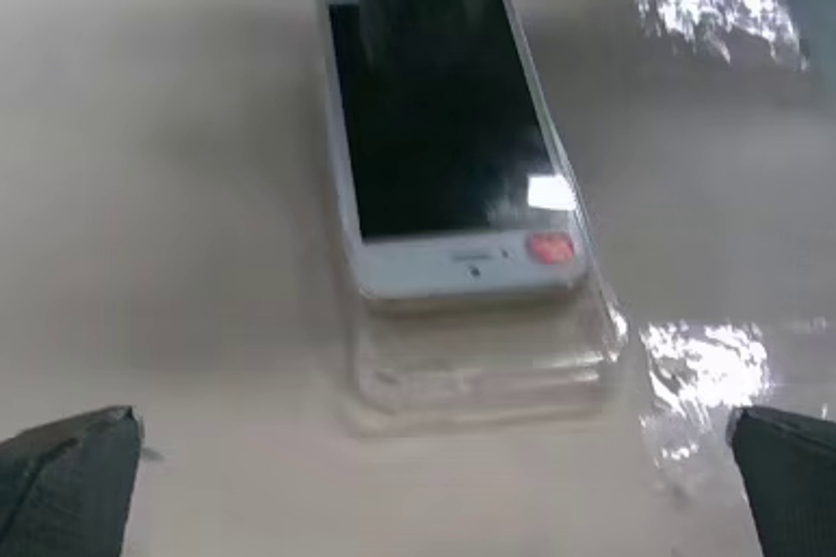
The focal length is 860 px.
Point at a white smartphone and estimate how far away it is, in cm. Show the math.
Location: (458, 196)
Opposite edges: (331, 146), (548, 120)
Size in pixels = √((548 - 331)² + (146 - 120)²) = 219 px
True size ≈ 5.4 cm
Distance from the camera = focal length · true size / size in pixels = 860 · 5.4 / 219 = 21.2 cm
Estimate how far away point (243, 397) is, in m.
0.177
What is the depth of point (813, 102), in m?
0.233
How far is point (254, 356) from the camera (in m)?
0.183
